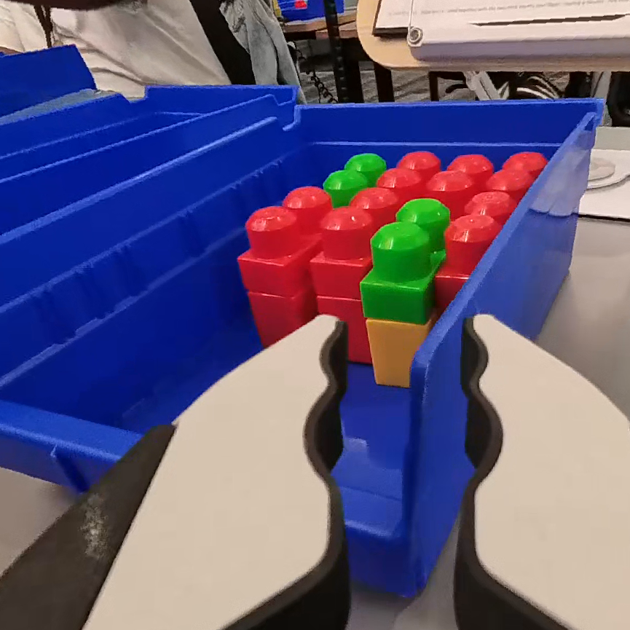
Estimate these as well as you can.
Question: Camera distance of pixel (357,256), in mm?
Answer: 293 mm

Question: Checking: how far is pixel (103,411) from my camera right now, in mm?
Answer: 308 mm

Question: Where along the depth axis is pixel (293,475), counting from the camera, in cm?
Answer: 8.3 cm

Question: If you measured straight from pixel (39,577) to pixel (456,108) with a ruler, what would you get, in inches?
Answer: 14.4 in

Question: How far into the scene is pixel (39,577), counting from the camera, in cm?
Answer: 7.3 cm

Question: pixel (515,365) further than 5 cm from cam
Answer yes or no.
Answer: yes

